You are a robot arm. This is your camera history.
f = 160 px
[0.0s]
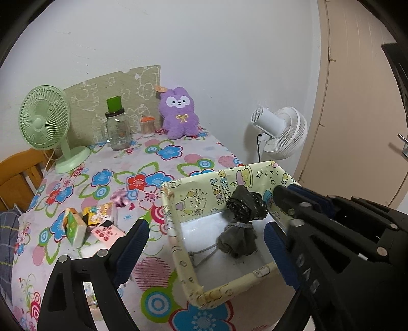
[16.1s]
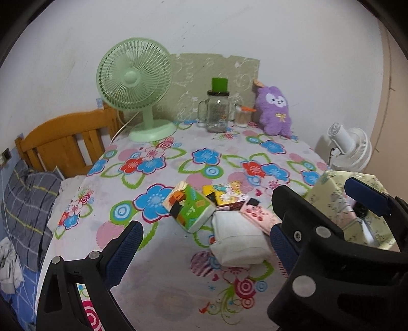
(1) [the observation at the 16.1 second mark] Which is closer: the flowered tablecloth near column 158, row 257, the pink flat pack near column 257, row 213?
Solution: The flowered tablecloth is the nearer one.
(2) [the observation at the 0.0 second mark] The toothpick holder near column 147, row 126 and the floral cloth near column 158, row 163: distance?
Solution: Roughly 0.212m.
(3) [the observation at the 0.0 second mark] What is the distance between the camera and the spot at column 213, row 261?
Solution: Depth: 0.206m.
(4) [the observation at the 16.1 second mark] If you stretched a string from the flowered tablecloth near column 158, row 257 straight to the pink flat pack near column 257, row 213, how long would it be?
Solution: Approximately 0.157m.
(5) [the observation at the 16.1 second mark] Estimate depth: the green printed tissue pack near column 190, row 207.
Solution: 0.219m.
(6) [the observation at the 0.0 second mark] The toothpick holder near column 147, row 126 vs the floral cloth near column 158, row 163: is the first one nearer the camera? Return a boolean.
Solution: False
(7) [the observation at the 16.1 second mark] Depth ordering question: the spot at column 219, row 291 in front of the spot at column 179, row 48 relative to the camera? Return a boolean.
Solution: True
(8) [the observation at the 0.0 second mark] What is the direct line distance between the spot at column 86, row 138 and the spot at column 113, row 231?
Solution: About 0.531m.
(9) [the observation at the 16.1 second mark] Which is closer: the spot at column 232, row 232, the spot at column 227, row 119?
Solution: The spot at column 232, row 232 is closest.
